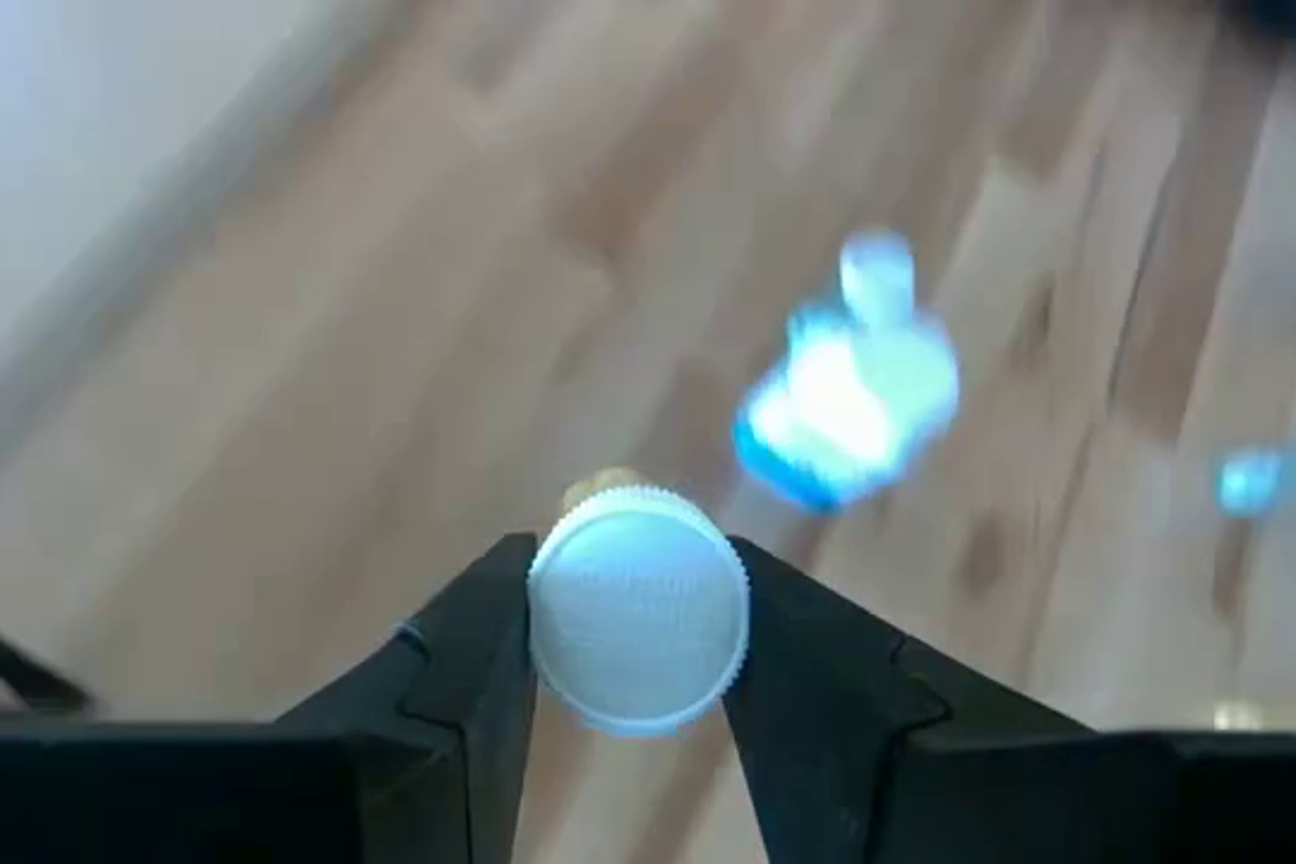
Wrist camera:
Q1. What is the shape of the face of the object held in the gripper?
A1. The face of the held object is round.

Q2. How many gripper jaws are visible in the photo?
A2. There are two gripper jaws visible.

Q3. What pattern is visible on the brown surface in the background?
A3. The surface has a wood-grain pattern of light and dark planks.

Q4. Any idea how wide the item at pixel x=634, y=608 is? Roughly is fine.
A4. 3 centimeters

